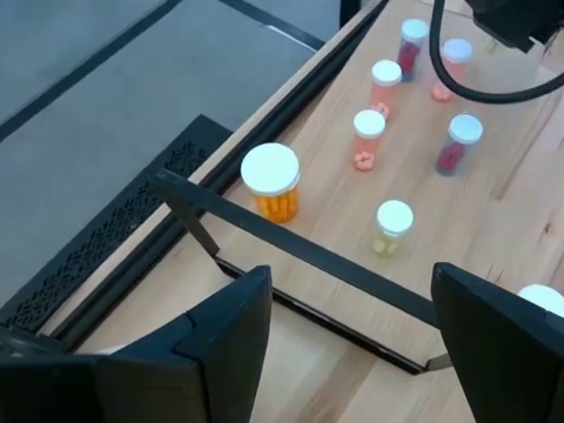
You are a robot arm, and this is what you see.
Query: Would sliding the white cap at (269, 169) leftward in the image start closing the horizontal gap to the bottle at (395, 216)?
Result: no
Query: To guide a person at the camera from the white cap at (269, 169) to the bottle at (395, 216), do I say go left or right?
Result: right
